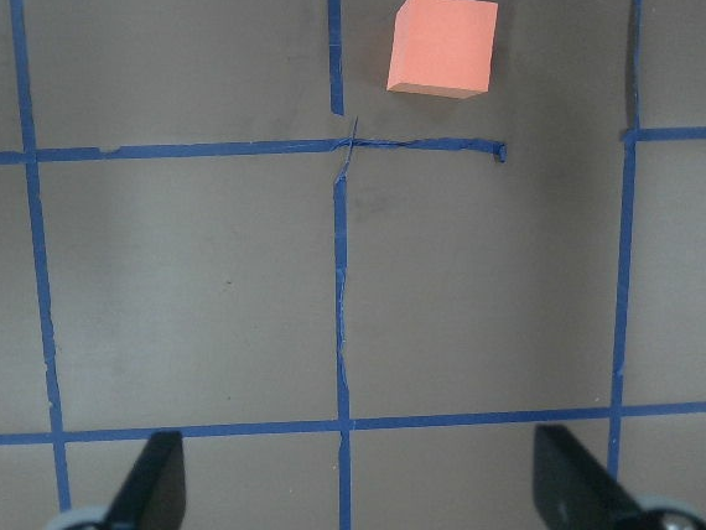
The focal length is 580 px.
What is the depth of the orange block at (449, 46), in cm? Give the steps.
Real size ≈ 7.0 cm
Edge pixels: (393, 40), (490, 52)
Size in pixels = √((490 - 393)² + (52 - 40)²) = 98 px
Distance = focal length · real size / size in pixels = 580 · 7.0 / 98 = 41.4 cm
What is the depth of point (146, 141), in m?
0.452
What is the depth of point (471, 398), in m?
0.494
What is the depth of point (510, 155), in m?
0.462
